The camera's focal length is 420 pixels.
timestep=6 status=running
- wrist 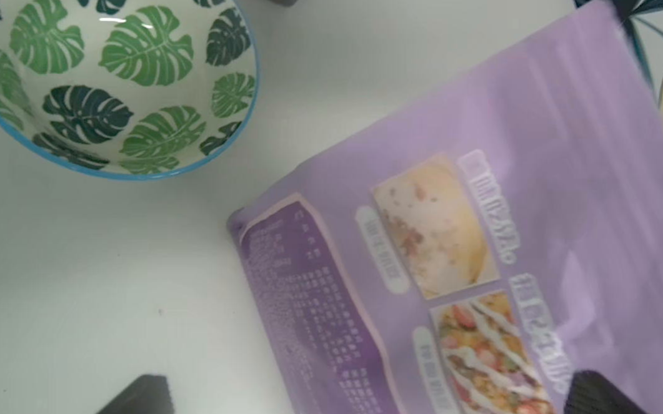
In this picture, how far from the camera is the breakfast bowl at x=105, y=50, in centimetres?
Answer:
About 23.7 cm
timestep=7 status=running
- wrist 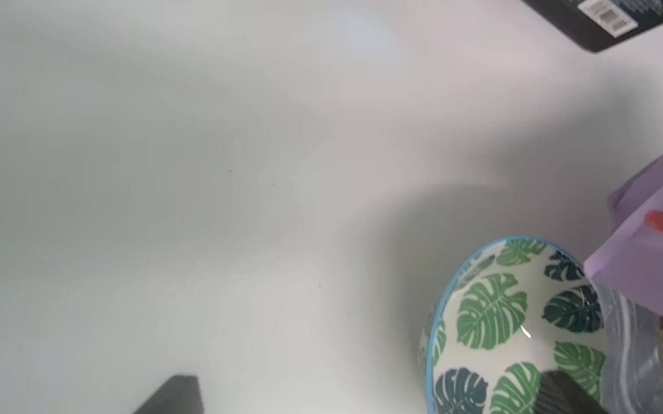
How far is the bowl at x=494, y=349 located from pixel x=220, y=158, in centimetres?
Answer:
About 18.4 cm
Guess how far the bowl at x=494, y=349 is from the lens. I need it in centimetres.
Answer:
About 24.7 cm
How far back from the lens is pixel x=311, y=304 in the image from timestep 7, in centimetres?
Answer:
About 22.7 cm
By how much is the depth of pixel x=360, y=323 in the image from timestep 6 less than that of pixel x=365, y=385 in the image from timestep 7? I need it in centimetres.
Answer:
6.6 cm
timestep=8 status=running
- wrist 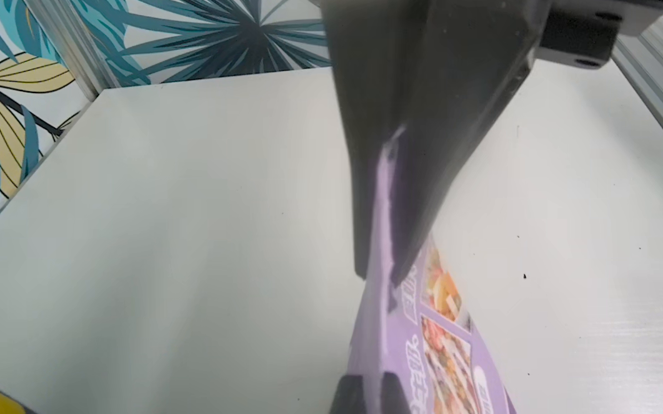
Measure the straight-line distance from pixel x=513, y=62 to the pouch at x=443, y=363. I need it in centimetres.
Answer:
About 9.7 cm
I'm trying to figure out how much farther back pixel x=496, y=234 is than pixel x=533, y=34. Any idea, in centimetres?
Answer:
About 27.3 cm
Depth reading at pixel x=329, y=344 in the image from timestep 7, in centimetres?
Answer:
About 22.8 cm
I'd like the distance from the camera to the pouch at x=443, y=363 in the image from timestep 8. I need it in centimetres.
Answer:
About 14.3 cm
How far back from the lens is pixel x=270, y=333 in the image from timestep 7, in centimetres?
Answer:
About 21.9 cm
